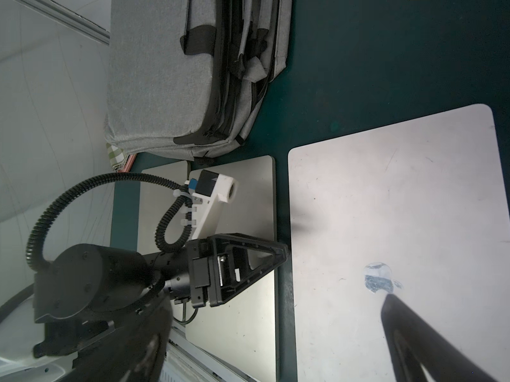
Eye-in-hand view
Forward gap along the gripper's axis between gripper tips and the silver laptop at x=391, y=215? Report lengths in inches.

5.4 in

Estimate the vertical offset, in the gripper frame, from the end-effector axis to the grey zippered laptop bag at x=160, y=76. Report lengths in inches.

3.3 in up

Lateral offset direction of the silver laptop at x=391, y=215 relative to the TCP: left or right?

right

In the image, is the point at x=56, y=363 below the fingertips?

yes

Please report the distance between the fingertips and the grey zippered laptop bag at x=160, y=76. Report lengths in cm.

39.7 cm

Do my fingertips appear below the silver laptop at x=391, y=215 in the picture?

yes

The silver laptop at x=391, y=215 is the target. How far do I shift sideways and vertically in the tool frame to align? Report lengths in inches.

5.2 in right, 1.7 in down

